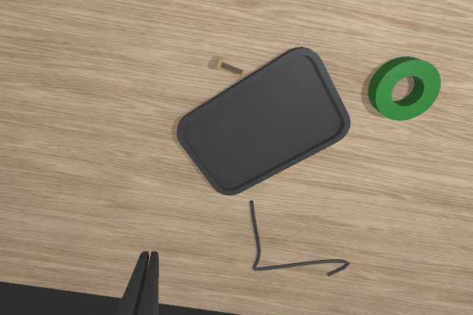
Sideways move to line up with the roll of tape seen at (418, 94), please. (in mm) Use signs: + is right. 248
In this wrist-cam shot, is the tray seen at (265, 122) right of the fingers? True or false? true
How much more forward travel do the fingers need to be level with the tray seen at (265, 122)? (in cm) 25.8
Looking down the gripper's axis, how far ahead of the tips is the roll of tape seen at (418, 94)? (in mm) 243
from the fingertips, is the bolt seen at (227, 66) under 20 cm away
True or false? false
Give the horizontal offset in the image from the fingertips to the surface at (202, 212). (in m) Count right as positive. 0.021
